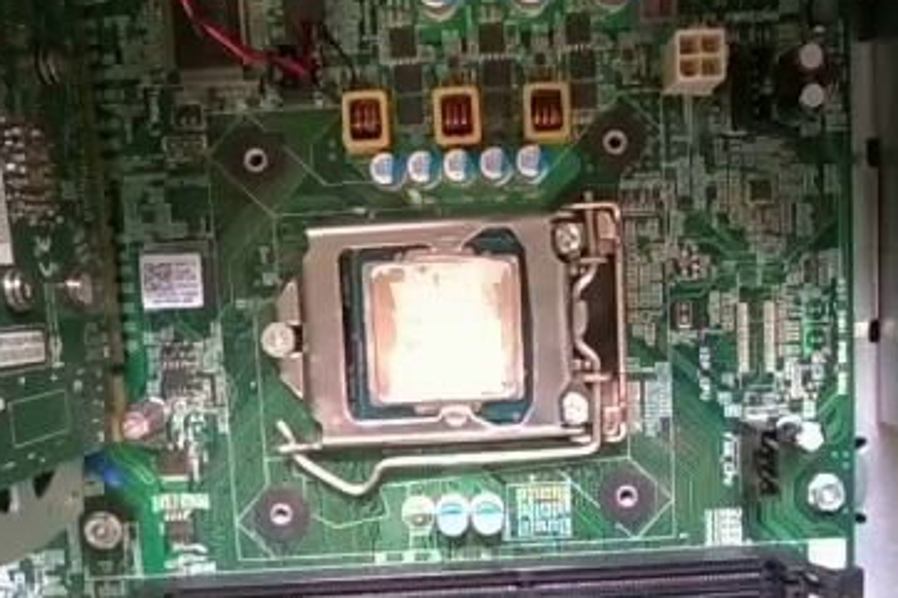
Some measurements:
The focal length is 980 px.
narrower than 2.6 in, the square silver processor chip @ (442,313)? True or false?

true

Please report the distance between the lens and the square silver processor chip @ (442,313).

8.0 in

